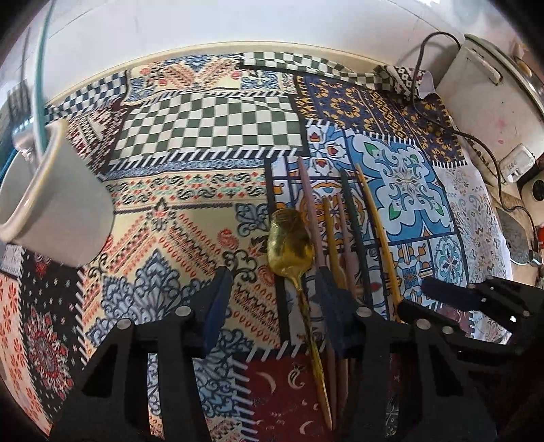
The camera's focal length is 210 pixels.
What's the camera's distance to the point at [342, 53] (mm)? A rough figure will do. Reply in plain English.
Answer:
The depth at the point at [342, 53] is 247 mm.
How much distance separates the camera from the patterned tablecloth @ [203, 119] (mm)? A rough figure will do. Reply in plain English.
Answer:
Looking through the camera, the patterned tablecloth @ [203, 119] is about 196 mm away.
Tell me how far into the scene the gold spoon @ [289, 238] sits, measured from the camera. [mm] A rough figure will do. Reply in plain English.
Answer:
The gold spoon @ [289, 238] sits 135 mm from the camera.
